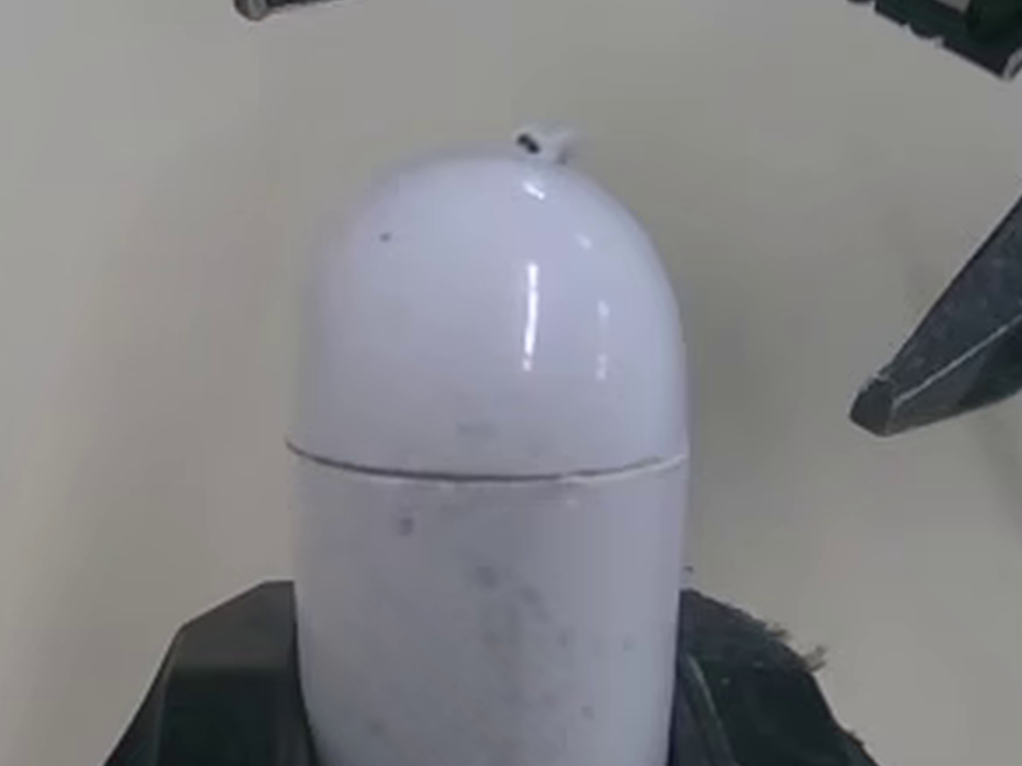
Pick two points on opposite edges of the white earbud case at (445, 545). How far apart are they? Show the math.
True size ≈ 2.0 cm
Edge pixels: (295, 545), (680, 545)
Apparent size = 680 - 295 = 385 px
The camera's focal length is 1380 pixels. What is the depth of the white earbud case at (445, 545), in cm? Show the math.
Distance = focal length × true size / apparent size = 1380 × 2.0 / 385 = 7.2 cm
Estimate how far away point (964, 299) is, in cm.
10.5
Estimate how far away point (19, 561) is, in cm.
25.0
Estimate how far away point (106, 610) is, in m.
0.243
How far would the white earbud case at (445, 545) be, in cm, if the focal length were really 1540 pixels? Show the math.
Distance = focal length × true size / apparent size = 1540 × 2.0 / 385 = 8.0 cm
